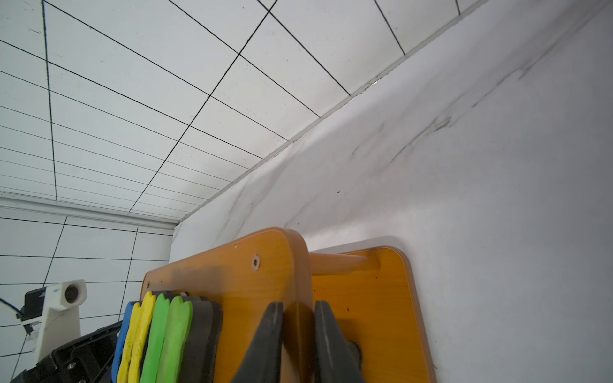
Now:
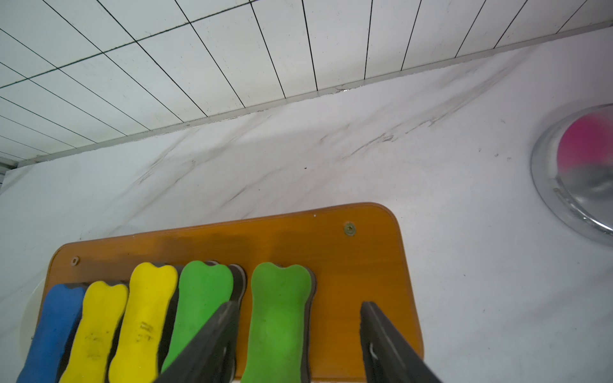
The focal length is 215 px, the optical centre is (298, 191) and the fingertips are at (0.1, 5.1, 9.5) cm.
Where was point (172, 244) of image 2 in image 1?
[175, 274]
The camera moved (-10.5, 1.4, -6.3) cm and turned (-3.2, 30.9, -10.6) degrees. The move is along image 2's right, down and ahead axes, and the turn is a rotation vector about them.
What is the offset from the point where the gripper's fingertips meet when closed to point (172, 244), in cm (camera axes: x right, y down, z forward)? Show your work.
Match in image 1: (175, 274)
Lens distortion: small
Without the rotation = (175, 274) rotated by (3.2, -30.9, 10.6) degrees = (-106, 262)
Parallax in x = -106 - 172 = -278 px
Pixels from centre = -106 - 298 = -404 px
Depth = (focal length × move right - pixels from centre × move ahead) / parallax = (215 × (-10.5) - (-404) × (-6.3)) / (-278) = (-2257.5 - 2545.2) / (-278) = -4802.7 / (-278) = 17.3 cm
Right of the camera ≈ -10.1 cm
Down from the camera ≈ 3.9 cm
From the fingertips = (right, down, depth) - fingertips = (-10.1, 3.9, 17.3) - (0.1, 5.1, 9.5) = (-10.2, -1.2, 7.8) cm
Between the fingers? no
